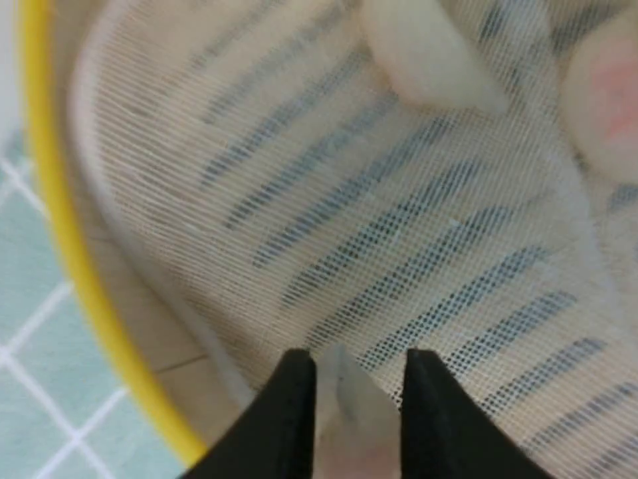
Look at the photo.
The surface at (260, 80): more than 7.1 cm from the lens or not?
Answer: yes
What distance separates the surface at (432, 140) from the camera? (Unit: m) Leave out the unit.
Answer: 0.154
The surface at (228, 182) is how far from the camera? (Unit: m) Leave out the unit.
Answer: 0.161
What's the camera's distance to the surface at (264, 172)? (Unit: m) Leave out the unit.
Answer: 0.162
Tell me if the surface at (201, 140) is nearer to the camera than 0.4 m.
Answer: yes
